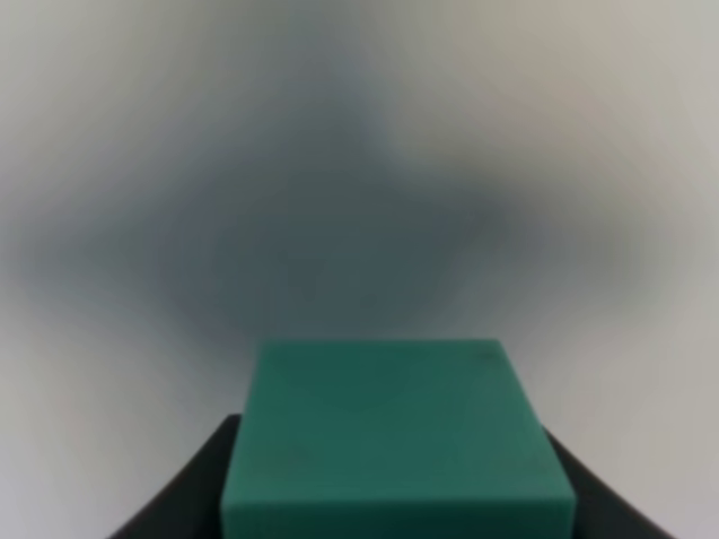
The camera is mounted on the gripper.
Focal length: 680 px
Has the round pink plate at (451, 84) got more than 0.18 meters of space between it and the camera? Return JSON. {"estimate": null}
How far off is pixel (330, 146) from whoever took this picture, in m? Roughly is fine. Return JSON. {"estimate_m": 0.13}
